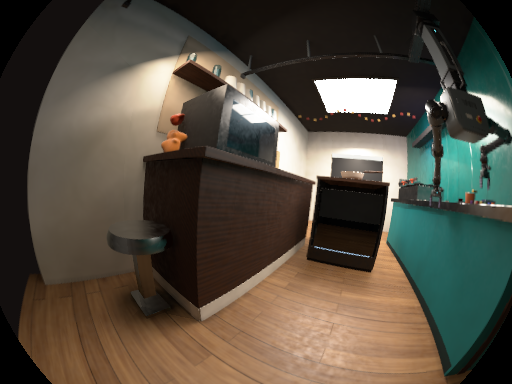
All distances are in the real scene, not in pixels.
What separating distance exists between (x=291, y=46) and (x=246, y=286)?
9.141ft

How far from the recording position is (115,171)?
1.01 meters

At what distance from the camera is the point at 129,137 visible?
1.07m

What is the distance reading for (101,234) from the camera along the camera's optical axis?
921 millimetres

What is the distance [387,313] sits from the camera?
0.81 m

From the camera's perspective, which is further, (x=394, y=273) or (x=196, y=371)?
(x=394, y=273)

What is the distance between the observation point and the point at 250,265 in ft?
4.12

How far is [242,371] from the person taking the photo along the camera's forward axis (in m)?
0.49

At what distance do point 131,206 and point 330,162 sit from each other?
193.98 inches

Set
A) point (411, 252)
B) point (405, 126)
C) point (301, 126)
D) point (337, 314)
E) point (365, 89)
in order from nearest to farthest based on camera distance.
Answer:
1. point (337, 314)
2. point (411, 252)
3. point (365, 89)
4. point (405, 126)
5. point (301, 126)

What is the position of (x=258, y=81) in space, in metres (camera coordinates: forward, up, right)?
(2.483, 1.906, 0.043)

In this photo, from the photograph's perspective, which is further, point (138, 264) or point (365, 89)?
point (365, 89)

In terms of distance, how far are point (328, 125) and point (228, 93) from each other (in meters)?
4.02

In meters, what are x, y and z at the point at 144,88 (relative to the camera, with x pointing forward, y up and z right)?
(1.066, 0.917, -0.988)

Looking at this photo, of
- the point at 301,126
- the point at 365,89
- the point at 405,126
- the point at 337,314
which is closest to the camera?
the point at 337,314

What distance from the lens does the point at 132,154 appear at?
3.679 feet

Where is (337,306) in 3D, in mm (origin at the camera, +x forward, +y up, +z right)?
(1041, -932, 663)

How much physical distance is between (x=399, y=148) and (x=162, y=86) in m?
5.51

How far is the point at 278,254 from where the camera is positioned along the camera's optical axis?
1720mm

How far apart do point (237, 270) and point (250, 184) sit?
61.9 cm

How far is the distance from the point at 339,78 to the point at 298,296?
302.2 centimetres

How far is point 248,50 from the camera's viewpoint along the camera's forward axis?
179.0 centimetres

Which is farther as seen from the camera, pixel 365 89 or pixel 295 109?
pixel 295 109
